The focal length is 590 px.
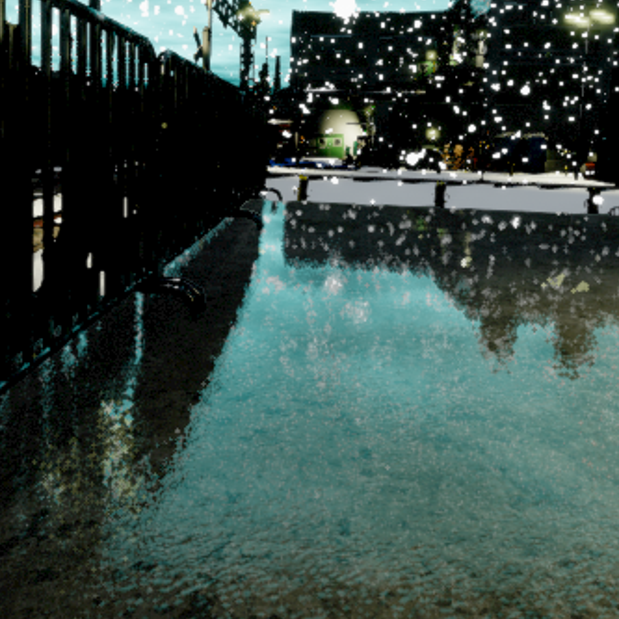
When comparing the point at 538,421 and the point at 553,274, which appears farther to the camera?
the point at 553,274

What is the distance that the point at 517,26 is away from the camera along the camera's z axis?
42.2 meters

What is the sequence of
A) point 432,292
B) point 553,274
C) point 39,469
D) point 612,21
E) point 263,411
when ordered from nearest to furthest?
point 39,469
point 263,411
point 432,292
point 553,274
point 612,21

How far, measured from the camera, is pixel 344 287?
8.98 ft

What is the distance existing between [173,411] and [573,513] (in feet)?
2.84

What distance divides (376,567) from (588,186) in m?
35.3

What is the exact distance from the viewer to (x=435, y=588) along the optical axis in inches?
39.9

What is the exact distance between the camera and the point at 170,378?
1681 mm

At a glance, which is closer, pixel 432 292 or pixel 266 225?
pixel 432 292

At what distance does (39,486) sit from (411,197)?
24193mm

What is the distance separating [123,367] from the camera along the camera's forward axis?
1734mm

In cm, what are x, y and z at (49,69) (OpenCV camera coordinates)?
(-58, -53, 121)

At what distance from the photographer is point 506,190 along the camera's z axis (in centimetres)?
2998

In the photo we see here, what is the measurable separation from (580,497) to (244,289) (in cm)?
163

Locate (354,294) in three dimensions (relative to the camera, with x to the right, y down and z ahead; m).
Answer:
(0.19, -0.09, 2.62)

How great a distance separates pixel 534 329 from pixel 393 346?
60cm

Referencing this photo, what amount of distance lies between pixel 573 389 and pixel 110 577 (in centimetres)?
132

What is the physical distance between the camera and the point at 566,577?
106 cm

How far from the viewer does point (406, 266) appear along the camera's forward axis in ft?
10.6

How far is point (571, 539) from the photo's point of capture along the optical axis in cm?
115

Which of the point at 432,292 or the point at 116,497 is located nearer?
the point at 116,497

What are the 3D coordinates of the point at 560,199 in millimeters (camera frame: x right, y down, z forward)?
(10844, -4962, 26123)

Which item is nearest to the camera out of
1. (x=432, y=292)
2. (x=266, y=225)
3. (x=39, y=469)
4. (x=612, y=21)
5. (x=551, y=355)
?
(x=39, y=469)
